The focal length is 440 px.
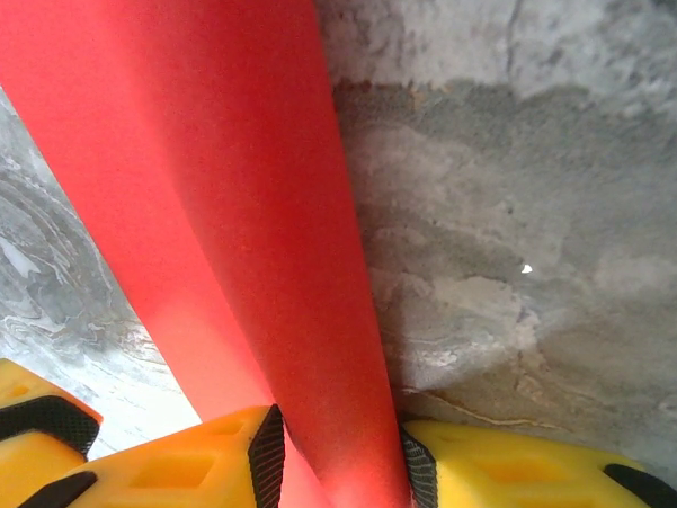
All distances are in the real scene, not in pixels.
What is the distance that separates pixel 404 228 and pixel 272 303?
0.73 inches

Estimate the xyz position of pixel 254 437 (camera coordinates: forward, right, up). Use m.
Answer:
(0.074, -0.014, -0.031)

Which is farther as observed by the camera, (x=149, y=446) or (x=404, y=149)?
(x=149, y=446)

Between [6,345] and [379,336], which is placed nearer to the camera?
[379,336]

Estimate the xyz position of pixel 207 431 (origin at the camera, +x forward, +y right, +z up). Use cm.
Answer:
(7.7, -2.3, -3.1)

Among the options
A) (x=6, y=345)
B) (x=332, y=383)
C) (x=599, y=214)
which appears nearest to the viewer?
(x=599, y=214)

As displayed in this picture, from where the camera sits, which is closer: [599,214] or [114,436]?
[599,214]

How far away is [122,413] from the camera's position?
0.600 feet

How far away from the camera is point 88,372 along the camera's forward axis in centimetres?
16.9

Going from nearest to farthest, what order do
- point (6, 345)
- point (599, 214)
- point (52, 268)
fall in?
point (599, 214)
point (52, 268)
point (6, 345)

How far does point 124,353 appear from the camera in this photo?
0.133 metres

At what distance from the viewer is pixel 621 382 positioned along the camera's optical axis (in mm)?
49

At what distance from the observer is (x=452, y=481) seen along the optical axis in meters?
0.064

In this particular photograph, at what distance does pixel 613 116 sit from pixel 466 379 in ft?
0.131

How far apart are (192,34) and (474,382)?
0.054 metres

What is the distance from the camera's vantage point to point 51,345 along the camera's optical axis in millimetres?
171

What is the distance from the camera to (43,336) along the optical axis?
169mm

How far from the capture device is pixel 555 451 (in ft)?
0.204

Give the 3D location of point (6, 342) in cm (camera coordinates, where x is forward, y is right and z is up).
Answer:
(21.3, -16.0, -4.3)

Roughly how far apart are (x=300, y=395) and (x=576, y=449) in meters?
0.041

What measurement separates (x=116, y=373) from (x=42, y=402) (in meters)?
0.052

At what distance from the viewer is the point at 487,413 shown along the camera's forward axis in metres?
0.064
